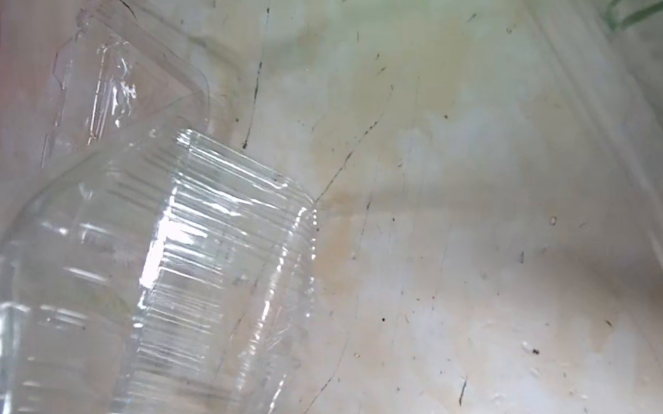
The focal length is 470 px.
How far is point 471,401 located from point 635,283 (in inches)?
2.72

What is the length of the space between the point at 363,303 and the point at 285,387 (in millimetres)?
61

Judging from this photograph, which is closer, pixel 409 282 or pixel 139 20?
pixel 409 282

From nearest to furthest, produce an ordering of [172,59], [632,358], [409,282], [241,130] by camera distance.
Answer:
[632,358] < [409,282] < [241,130] < [172,59]

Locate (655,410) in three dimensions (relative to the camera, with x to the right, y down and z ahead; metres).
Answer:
(0.096, 0.056, 0.119)

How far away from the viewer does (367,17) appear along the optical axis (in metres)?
0.19

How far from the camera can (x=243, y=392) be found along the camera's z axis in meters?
0.24

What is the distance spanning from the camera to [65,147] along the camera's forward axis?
0.35m

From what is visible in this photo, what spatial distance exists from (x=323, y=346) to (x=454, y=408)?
0.216 feet

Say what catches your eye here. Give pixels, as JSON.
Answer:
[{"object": "empty box", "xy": [148, 359]}]

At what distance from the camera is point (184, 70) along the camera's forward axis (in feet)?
0.89

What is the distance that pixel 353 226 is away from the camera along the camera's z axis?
0.643 feet

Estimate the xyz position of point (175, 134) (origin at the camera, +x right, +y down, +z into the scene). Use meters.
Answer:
(-0.078, -0.033, 0.276)

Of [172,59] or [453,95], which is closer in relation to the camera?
[453,95]

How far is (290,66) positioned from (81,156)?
0.18 meters

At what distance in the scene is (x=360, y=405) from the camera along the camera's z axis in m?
0.19

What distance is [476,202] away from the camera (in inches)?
6.33

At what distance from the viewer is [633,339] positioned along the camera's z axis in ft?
0.41
